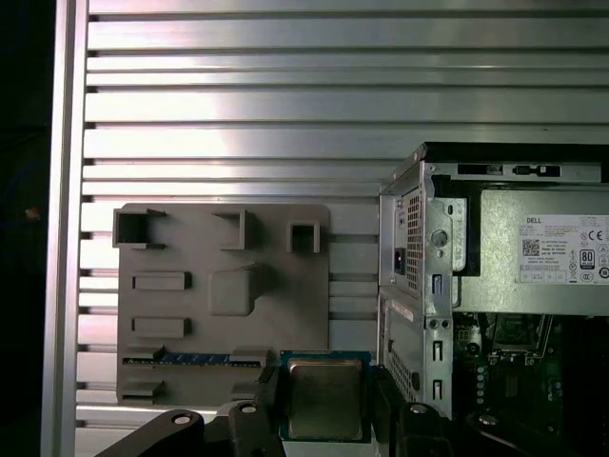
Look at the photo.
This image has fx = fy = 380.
* **foreground pick, the fixture tray near <218, 286> vs the surface at <430, 140>:** The fixture tray near <218, 286>.
* **estimated depth of the surface at <68, 410>:** 395 mm.
* **the surface at <367, 99> or the cpu near <326, 398> nearer camera:** The cpu near <326, 398>.
